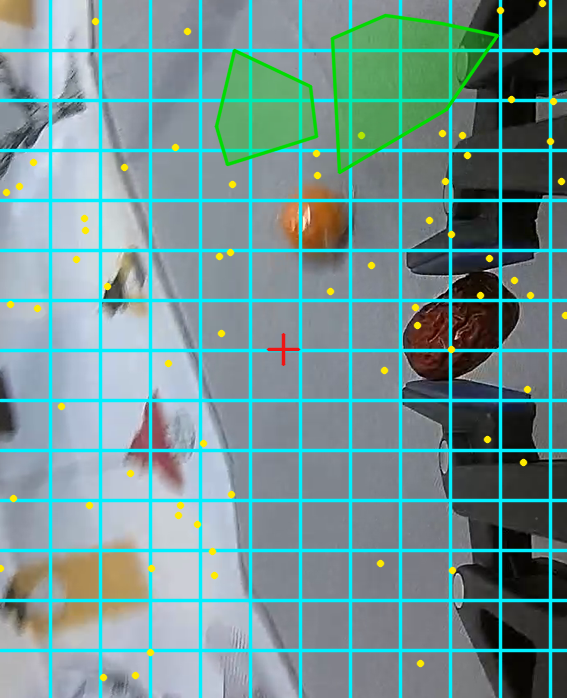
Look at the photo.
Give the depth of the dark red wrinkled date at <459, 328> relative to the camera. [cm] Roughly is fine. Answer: The camera is 13 centimetres from the dark red wrinkled date at <459, 328>.
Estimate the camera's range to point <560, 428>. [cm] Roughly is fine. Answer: That's 27 centimetres.
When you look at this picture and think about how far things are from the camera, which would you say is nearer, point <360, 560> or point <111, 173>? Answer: Point <360, 560> is nearer.
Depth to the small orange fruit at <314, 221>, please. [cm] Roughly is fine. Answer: Roughly 34 centimetres.
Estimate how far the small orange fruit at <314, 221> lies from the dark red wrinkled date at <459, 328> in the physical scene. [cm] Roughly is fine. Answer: approx 23 centimetres
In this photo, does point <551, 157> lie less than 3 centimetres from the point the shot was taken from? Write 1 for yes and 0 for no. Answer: 0
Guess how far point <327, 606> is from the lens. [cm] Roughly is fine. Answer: It's roughly 38 centimetres from the lens.
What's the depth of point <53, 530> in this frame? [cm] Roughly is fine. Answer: Around 47 centimetres.
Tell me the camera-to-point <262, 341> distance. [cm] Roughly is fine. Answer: Approximately 41 centimetres.
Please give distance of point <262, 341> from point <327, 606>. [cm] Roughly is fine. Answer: About 18 centimetres, straight-line.
